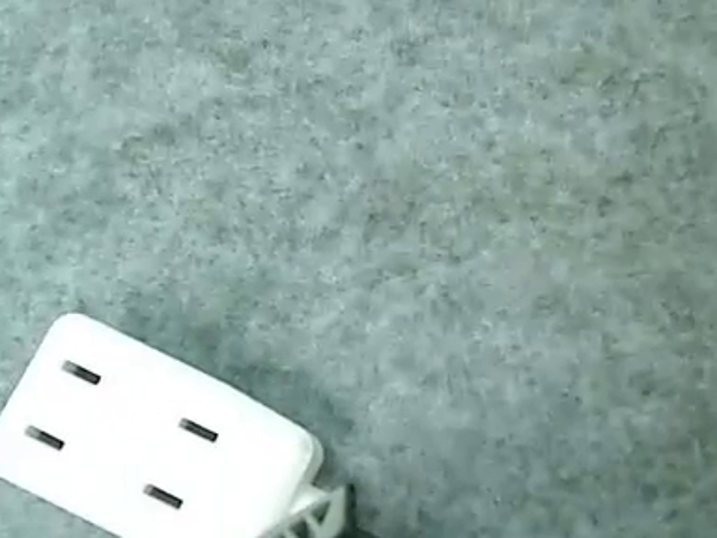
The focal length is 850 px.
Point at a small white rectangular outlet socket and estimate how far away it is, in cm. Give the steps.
Position in the image: (112, 430)
Endpoints: (19, 383), (283, 515)
Apparent size = √((283 − 19)² + (515 − 383)²) = 295 px
Physical size ≈ 4.0 cm
Distance = focal length × physical size ÷ apparent size = 850 × 4.0 ÷ 295 = 11.5 cm
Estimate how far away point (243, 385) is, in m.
0.13
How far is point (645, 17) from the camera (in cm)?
13.0
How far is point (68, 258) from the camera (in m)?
0.13
